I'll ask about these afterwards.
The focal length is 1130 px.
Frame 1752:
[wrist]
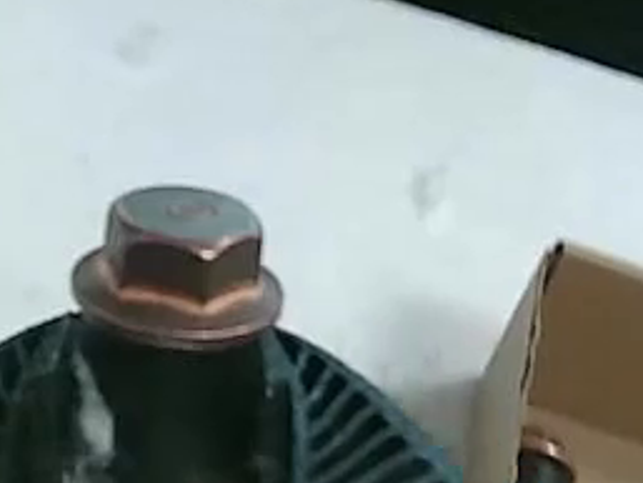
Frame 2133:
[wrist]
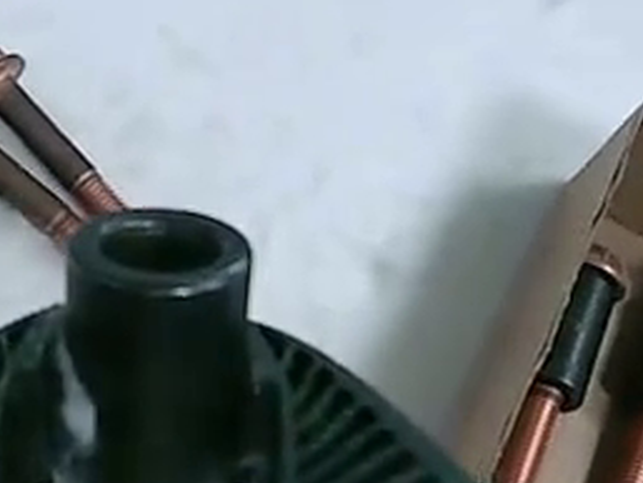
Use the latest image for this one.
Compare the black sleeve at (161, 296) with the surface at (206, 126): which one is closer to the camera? black sleeve at (161, 296)
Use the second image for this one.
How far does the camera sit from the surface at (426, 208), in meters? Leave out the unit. 0.341
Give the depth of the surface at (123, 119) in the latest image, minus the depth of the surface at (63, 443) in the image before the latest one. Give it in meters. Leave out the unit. 0.201
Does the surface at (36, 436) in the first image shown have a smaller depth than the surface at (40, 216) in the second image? yes
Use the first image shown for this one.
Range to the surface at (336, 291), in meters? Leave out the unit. 0.330
